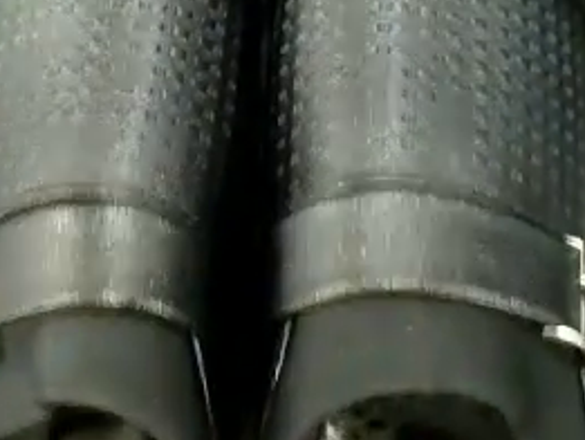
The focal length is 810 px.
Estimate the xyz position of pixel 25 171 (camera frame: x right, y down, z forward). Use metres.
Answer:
(-0.053, -0.010, 0.158)

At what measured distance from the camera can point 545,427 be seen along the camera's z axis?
0.140 metres

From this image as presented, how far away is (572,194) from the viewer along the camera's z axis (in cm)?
16.1

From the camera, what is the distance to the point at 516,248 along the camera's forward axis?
0.487 ft

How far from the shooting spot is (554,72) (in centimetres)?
16.8

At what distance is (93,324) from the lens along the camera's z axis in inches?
5.60

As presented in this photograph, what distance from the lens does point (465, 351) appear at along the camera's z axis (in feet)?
0.450

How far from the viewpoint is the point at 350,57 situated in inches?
6.56

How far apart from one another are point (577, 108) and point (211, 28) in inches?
3.23

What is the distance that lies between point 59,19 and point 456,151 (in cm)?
8.9

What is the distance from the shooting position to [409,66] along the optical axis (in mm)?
162

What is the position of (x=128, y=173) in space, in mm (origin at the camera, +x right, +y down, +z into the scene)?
(-32, -9, 157)

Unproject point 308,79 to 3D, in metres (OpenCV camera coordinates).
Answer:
(0.003, -0.030, 0.171)

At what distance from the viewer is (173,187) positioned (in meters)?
0.160
